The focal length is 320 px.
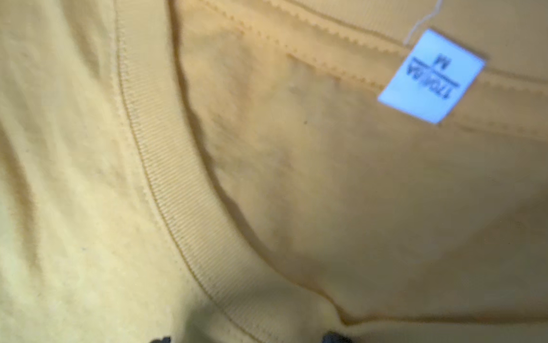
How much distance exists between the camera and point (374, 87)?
0.09m

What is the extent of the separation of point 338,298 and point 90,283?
0.09m

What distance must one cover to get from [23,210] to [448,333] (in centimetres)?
14.6

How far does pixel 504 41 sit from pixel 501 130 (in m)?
0.02

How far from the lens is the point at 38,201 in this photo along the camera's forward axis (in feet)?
0.36

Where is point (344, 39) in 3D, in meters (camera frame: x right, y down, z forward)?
(0.017, -0.031, 0.085)

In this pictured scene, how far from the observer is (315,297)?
0.10m

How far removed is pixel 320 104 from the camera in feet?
0.29

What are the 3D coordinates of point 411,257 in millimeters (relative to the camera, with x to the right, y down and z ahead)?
(36, 22, 89)

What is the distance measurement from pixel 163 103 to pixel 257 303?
0.06 meters

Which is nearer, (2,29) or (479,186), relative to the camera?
(479,186)

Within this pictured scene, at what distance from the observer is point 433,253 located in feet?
0.29

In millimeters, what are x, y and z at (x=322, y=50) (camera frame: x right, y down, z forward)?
(12, -29, 87)

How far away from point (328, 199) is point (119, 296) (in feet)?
0.25

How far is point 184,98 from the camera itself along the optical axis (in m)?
0.10

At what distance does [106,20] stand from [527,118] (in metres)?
0.12

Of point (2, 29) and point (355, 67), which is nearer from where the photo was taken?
point (355, 67)

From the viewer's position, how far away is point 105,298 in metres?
0.11

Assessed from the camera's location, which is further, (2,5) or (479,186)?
(2,5)

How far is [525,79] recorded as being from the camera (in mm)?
80

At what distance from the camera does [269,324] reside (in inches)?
3.78
